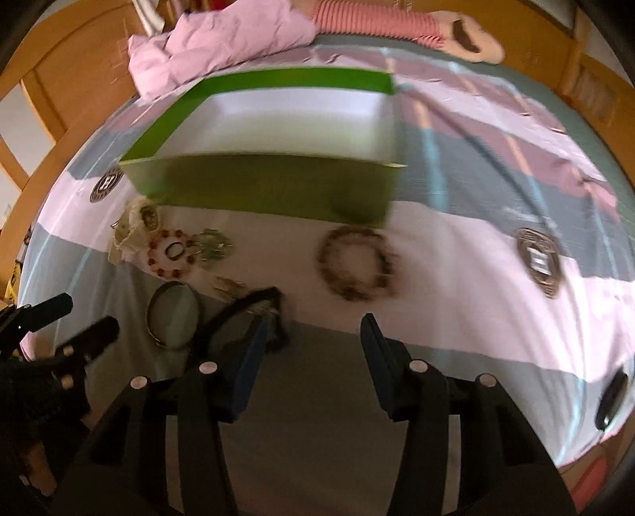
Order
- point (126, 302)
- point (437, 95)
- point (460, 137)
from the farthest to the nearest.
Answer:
point (437, 95), point (460, 137), point (126, 302)

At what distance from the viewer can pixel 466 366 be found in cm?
14.2

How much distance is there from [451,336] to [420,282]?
0.049 metres

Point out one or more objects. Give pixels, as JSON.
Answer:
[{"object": "metal bangle", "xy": [172, 315]}, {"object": "brown bead bracelet", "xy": [357, 263]}]

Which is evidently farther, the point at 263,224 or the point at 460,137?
the point at 460,137

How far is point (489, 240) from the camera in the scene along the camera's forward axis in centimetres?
18.8

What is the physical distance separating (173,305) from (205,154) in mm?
126

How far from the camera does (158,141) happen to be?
0.231 meters

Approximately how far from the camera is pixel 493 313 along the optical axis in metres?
0.157

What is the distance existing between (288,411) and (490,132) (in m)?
0.449

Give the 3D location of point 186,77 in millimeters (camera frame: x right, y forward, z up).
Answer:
(-324, 432, 462)

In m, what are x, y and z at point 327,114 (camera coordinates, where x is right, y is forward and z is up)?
(0.019, 0.296, 0.201)

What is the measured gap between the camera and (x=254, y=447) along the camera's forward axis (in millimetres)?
128

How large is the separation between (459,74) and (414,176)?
523 mm

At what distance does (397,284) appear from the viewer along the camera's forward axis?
7.01 inches

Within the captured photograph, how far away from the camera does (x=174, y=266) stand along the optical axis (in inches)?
7.82

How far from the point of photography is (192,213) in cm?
22.8

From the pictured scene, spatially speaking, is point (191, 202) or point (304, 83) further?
point (304, 83)
